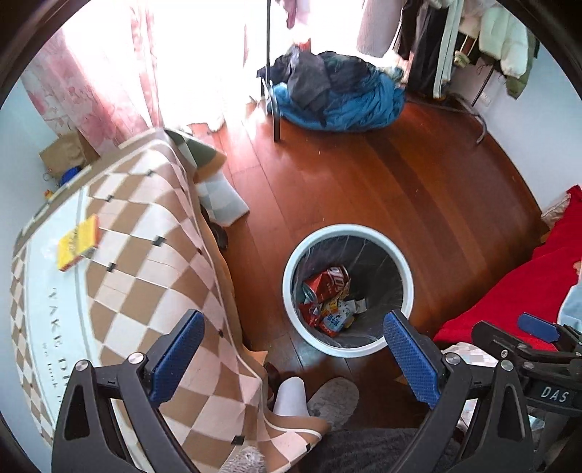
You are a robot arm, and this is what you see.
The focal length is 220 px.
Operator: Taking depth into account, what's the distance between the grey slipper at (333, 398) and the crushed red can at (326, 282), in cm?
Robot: Around 31.4 centimetres.
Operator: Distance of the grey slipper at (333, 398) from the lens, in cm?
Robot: The grey slipper at (333, 398) sits about 47.3 centimetres away.
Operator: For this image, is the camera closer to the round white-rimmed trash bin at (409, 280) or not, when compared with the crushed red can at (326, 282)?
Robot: Yep
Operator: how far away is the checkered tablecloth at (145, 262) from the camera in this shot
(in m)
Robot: Somewhere near 0.216 metres.
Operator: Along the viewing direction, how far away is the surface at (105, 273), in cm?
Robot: Maybe 20.9 centimetres.
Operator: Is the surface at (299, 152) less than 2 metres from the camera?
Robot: Yep
